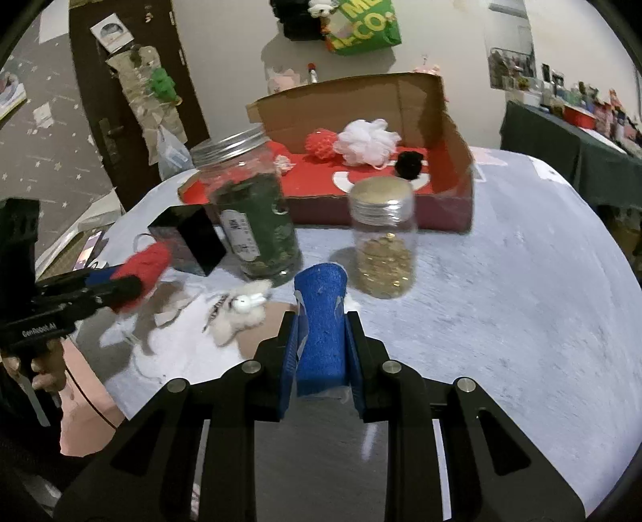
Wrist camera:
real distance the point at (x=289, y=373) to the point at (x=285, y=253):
12 centimetres
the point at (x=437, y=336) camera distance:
14 centimetres
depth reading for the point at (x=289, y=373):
8 centimetres
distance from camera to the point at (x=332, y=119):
41 centimetres
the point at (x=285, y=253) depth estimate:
20 centimetres
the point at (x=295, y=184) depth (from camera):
35 centimetres
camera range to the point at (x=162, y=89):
94 centimetres
